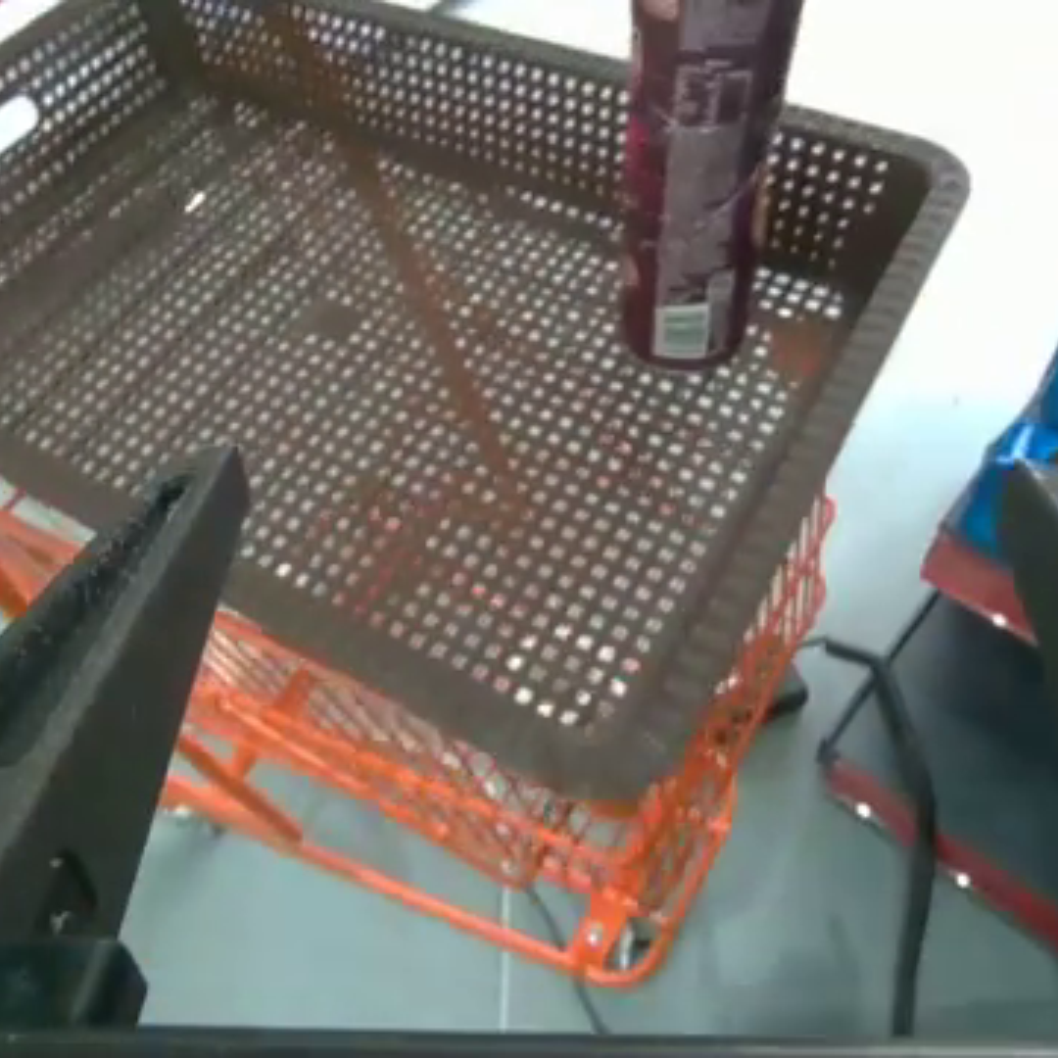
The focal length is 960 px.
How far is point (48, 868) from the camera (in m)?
0.077
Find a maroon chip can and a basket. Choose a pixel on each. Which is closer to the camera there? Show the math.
Maroon chip can: pixel (709, 72), depth: about 34.2 cm
Basket: pixel (298, 186), depth: about 59.1 cm
Comparison: 34.2 < 59.1
Answer: maroon chip can
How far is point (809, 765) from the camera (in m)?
1.178
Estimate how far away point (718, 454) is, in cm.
46.1
